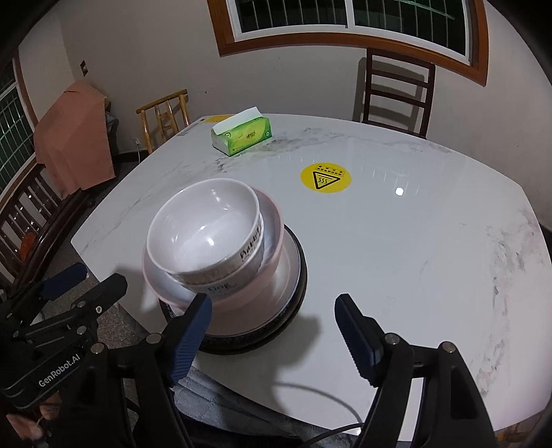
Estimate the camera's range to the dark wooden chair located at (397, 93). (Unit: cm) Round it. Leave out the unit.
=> 77
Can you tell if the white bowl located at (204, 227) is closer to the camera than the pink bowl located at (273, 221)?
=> No
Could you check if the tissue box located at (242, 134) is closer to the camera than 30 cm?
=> No
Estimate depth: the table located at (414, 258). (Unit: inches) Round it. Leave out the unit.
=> 10
